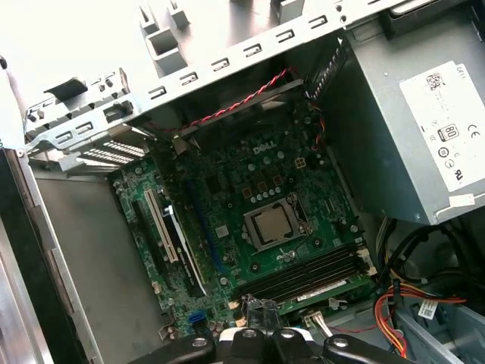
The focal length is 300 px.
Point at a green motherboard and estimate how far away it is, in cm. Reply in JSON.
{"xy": [256, 205], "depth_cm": 34.0}
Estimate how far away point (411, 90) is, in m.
0.195
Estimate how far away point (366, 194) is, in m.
0.296
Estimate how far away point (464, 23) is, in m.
0.194
